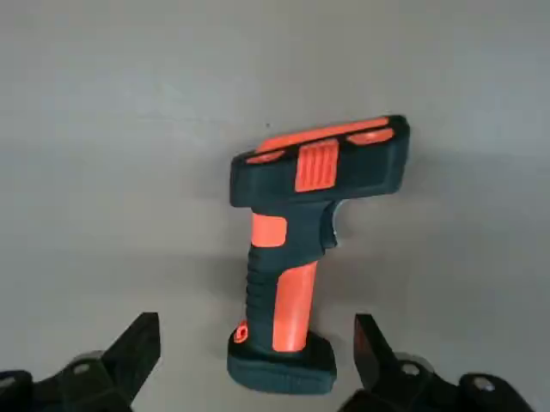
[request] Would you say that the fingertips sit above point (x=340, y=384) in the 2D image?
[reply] Yes.
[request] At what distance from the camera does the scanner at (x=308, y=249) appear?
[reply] Roughly 8.1 inches from the viewpoint.
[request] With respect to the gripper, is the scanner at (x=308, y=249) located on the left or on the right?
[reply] I'd say right.
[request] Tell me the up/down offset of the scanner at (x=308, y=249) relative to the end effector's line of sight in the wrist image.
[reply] The scanner at (x=308, y=249) is 0.8 inches up.
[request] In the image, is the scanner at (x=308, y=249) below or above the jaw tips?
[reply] In the image, the scanner at (x=308, y=249) is above the jaw tips.
